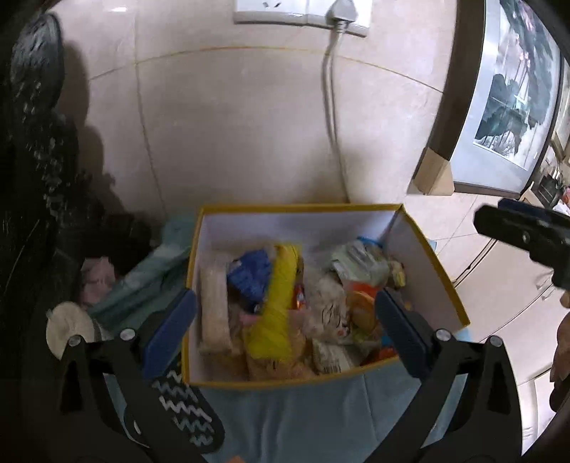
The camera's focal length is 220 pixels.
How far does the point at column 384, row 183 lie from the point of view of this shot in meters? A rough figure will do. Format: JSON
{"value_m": 0.38}

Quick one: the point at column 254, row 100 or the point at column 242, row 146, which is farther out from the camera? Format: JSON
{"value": "point at column 242, row 146"}

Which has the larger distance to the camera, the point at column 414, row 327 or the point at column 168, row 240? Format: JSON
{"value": "point at column 168, row 240"}

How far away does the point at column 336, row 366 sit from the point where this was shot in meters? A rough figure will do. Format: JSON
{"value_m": 0.20}

